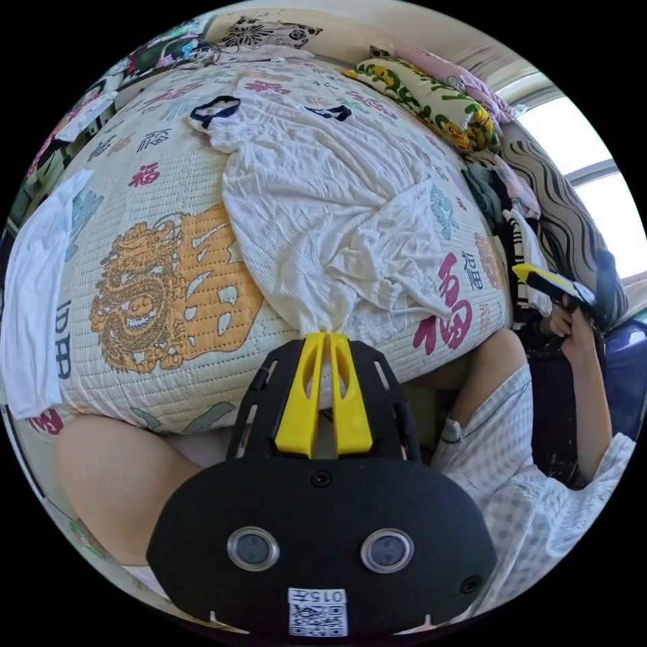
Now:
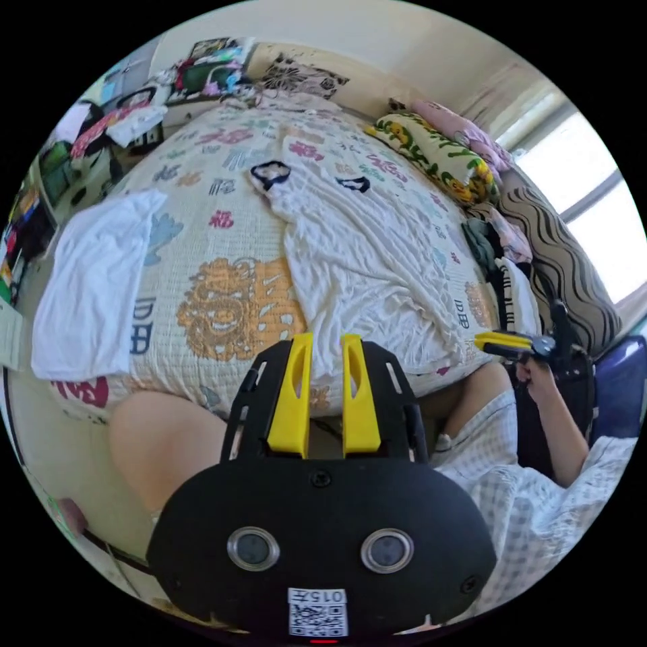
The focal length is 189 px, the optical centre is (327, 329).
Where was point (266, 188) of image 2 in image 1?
[206, 124]
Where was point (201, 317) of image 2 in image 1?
[115, 313]
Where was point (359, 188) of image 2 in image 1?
[336, 116]
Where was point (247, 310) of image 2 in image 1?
[169, 290]
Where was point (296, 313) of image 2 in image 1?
[242, 282]
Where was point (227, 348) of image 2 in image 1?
[147, 354]
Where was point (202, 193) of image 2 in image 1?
[130, 154]
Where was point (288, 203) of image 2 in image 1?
[234, 133]
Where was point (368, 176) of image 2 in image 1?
[349, 106]
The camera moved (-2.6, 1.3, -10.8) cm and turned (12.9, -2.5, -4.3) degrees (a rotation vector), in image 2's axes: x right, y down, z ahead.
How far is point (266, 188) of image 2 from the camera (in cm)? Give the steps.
Same point in image 1: (206, 124)
Lens distortion: too large to triangulate
Estimated depth ≈ 33.2 cm
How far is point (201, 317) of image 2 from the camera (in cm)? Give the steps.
Same point in image 1: (115, 313)
Lens distortion: too large to triangulate
Estimated depth ≈ 23.0 cm
